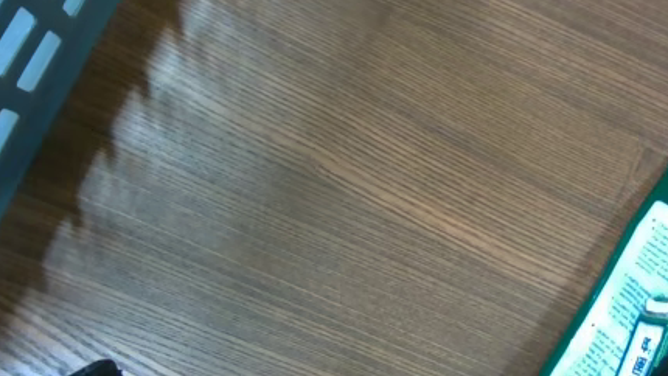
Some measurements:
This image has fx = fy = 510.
Looking at this photo, what's the depth of the spot at column 420, row 182, in cm? Answer in a sentence. Answer: The spot at column 420, row 182 sits about 27.0 cm away.
Tell me how far into the scene the spot at column 344, row 241 sits, measured from the camera. Use cm. Tell me briefly. Answer: Estimated at 26.7 cm.
Find the distance between the spot at column 308, row 317 and the camera. Use cm. Tell me briefly. Answer: About 26.3 cm from the camera.
